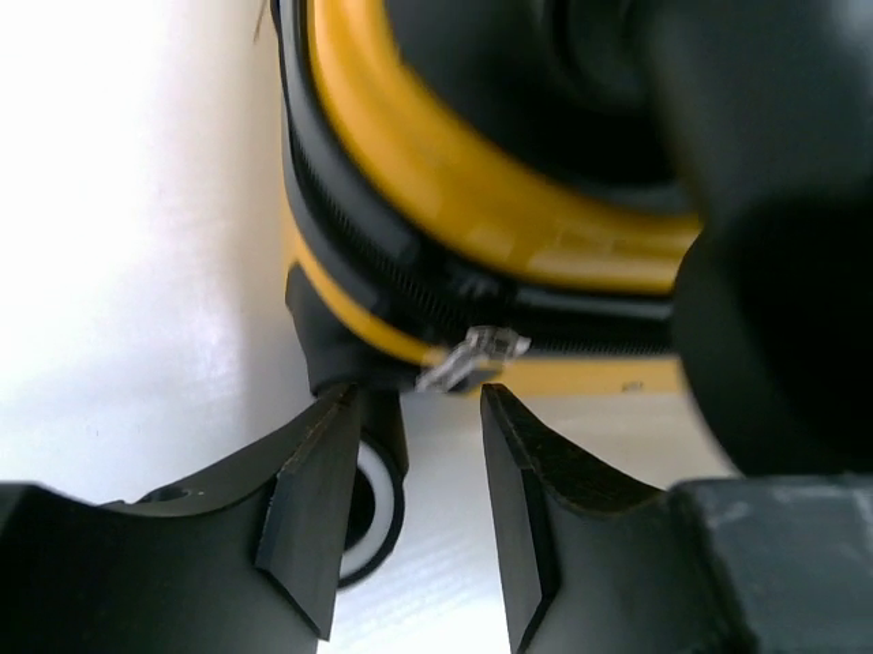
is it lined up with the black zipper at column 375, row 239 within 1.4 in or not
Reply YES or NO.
NO
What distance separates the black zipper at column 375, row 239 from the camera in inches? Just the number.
4.4
